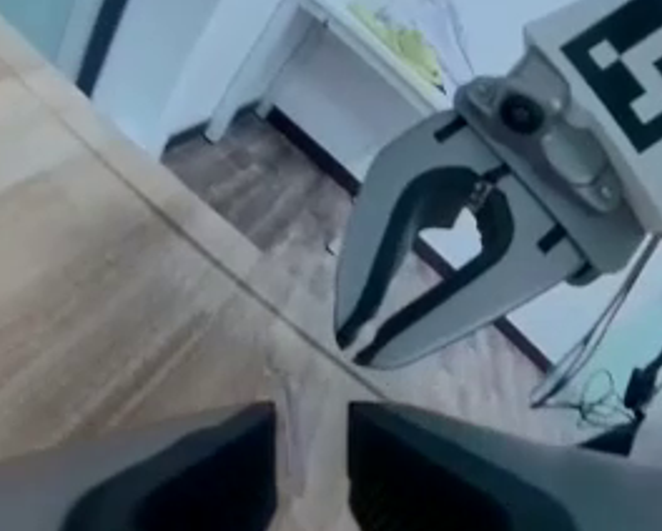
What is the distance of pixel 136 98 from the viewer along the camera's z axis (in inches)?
35.62

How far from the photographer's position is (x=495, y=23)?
1410 millimetres

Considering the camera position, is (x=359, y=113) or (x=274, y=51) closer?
(x=274, y=51)

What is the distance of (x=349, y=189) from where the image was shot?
200.2 cm

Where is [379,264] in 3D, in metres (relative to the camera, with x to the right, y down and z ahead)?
(0.021, 0.000, 0.158)

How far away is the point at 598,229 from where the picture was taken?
0.136 m

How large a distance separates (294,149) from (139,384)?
6.286 feet

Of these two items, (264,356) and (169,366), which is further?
(264,356)

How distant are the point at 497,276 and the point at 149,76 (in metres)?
1.035

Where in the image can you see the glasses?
(299, 484)

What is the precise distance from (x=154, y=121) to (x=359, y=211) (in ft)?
3.289

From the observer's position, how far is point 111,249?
0.172m

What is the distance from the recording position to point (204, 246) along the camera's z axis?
216 millimetres

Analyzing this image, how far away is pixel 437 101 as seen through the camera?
1.162 metres

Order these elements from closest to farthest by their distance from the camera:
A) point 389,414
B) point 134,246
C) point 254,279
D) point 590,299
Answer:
point 389,414, point 134,246, point 254,279, point 590,299

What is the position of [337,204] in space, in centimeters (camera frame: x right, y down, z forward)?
(3.3, -31.0, 188.4)

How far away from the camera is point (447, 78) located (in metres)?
1.422

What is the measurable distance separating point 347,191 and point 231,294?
1859 millimetres
